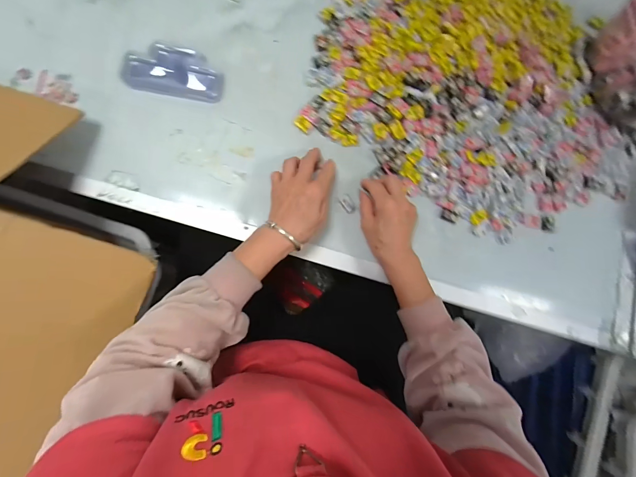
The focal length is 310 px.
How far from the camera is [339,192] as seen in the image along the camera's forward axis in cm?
46.4

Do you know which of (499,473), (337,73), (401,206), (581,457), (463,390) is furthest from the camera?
(581,457)

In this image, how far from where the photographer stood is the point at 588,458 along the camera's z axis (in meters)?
0.652

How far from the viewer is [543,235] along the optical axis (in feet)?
1.629

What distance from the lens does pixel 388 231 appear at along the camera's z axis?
414 mm

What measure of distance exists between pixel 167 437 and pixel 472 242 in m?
0.455

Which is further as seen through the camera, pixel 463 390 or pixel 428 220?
pixel 428 220

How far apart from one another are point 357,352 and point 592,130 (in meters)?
0.590

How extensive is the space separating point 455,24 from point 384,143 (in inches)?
8.73

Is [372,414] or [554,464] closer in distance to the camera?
[372,414]

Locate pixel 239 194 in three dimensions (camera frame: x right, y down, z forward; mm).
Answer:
(-117, -66, 450)

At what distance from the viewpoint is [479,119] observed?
48.4 cm

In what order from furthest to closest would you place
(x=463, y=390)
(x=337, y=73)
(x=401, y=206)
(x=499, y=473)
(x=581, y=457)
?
(x=581, y=457)
(x=337, y=73)
(x=401, y=206)
(x=463, y=390)
(x=499, y=473)

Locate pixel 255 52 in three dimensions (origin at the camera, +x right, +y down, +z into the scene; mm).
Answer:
(-100, -297, 473)

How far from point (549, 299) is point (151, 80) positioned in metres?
0.693

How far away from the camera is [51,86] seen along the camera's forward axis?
425 millimetres

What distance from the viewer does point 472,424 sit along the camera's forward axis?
0.327 m

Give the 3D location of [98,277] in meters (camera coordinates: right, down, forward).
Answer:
(-0.263, 0.046, 0.358)

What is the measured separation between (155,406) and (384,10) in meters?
0.619

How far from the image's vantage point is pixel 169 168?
1.429 ft

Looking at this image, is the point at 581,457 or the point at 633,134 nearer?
the point at 633,134

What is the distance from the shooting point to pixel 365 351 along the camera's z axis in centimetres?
67.9

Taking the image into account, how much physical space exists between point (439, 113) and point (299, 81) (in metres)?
0.225
